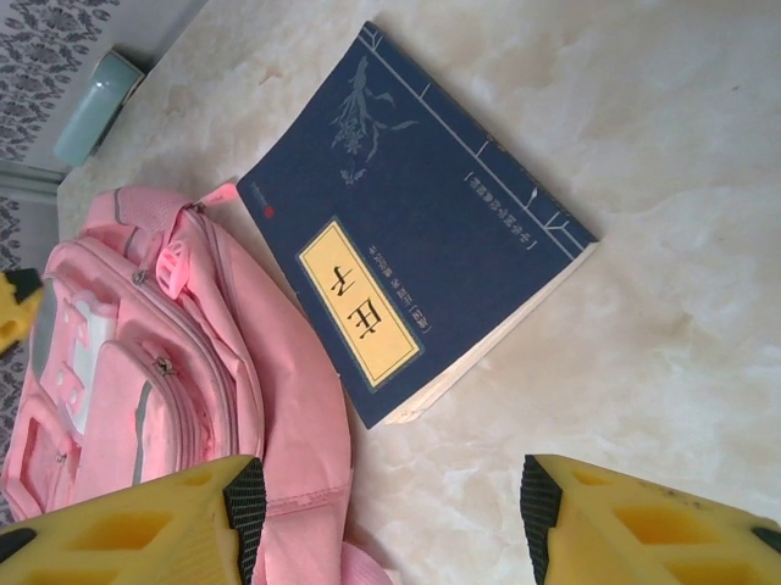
Q1. In this frame, does nudging the gripper right put more distance between it and the pink student bag near column 175, row 362?
A1. yes

Q2. which way do i move the gripper sideways to line up with the book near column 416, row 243?
A2. right

Q3. Image-space vertical direction needed to move the book onto the pink student bag near column 175, row 362: up or down?
A3. down

